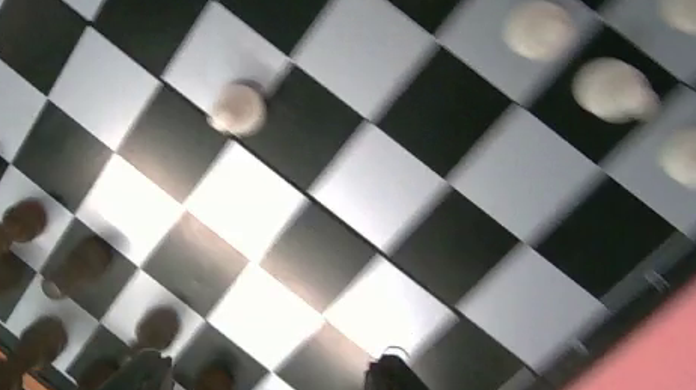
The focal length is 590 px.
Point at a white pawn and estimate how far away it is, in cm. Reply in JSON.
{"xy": [609, 88], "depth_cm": 16.3}
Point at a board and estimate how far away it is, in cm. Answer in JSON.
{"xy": [425, 207], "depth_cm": 19.0}
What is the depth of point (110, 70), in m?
0.20
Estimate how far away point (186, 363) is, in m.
0.23
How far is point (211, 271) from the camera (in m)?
0.21
